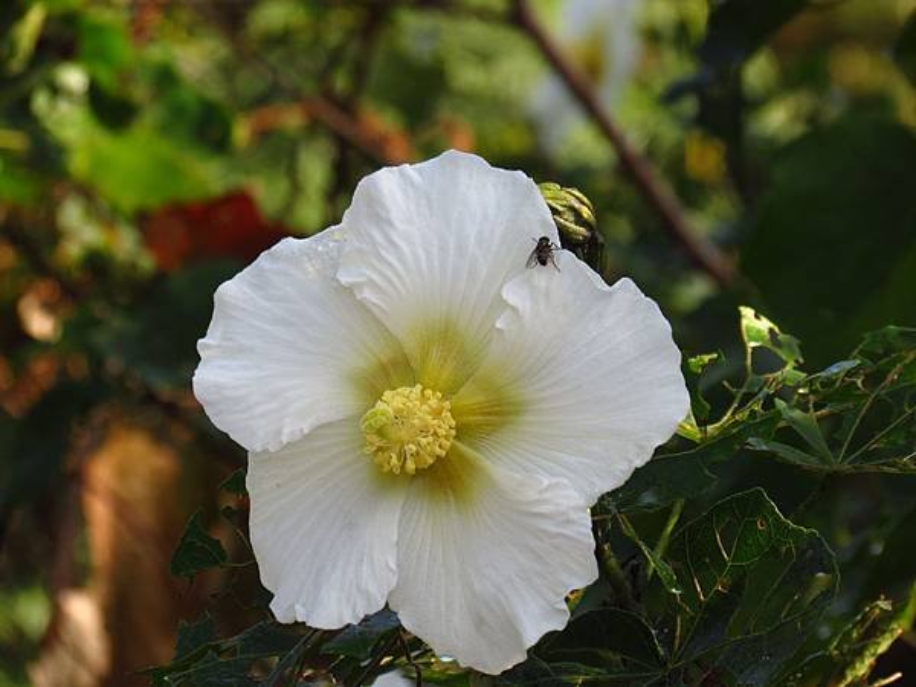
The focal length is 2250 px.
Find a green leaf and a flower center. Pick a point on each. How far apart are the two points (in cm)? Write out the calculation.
Green leaf: pixel (747, 588), depth ≈ 48.3 cm
Flower center: pixel (408, 429), depth ≈ 47.4 cm
Gap in the image plane ≈ 8.0 cm
Depth gap = 48.3 - 47.4 = 0.9 cm
Straight-line distance = √(gap in the image plane² + depth gap²) = √(8.0² + 0.9²) = 8.1 cm
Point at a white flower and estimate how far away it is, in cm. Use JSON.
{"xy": [437, 408], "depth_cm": 48.8}
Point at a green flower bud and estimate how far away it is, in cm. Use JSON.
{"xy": [574, 222], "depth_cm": 49.7}
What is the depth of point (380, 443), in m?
0.48
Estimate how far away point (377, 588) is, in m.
0.46
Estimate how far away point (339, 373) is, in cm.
48.7
